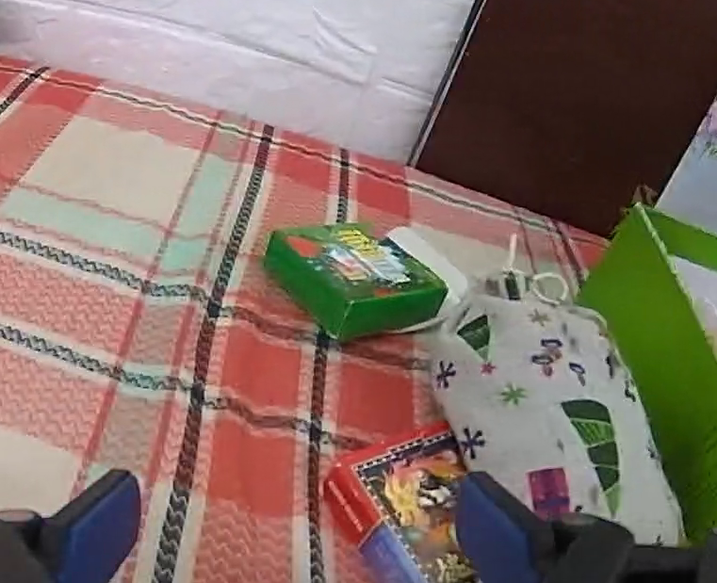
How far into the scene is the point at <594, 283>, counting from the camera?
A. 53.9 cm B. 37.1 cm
B.

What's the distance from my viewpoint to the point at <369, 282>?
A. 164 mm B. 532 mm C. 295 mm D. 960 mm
C.

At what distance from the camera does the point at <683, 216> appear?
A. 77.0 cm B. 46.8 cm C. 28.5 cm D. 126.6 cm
B.

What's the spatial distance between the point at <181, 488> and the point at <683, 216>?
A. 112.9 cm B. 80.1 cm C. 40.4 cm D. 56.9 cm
C.

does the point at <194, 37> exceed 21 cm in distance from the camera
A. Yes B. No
A.

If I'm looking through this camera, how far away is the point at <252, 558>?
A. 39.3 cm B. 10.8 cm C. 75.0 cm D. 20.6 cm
D.

